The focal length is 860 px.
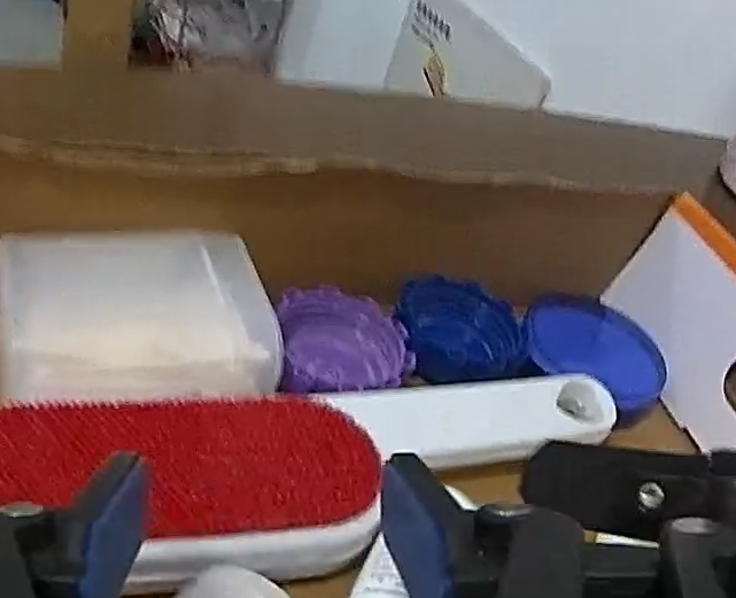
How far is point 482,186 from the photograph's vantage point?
0.320 meters

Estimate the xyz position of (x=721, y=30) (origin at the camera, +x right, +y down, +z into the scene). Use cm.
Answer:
(41.5, -30.2, 89.8)

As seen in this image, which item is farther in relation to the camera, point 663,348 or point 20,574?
point 663,348

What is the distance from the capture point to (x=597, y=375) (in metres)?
0.333

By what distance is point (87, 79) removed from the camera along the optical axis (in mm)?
437

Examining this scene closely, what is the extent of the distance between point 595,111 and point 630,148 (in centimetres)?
52.5

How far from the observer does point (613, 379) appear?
33.6 centimetres

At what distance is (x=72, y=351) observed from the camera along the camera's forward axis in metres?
0.230

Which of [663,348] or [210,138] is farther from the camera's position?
[210,138]

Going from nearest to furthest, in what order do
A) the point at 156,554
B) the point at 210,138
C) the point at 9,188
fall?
the point at 156,554
the point at 9,188
the point at 210,138

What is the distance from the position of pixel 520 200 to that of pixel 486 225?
1.7cm

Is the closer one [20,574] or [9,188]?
[20,574]

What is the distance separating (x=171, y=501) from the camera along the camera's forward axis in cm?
21.1

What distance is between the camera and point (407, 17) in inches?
57.92

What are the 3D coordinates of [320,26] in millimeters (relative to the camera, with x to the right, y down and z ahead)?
(-96, -593, 1808)

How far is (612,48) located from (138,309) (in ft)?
3.147

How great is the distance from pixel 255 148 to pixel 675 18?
73.5cm

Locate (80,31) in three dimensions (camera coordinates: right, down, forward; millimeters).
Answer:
(-667, -631, 1869)

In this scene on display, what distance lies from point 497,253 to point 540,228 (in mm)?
21

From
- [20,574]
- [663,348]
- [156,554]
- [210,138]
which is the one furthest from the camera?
[210,138]

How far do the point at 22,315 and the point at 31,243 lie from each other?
0.102 feet

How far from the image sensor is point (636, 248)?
37.4cm

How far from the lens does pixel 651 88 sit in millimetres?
1006
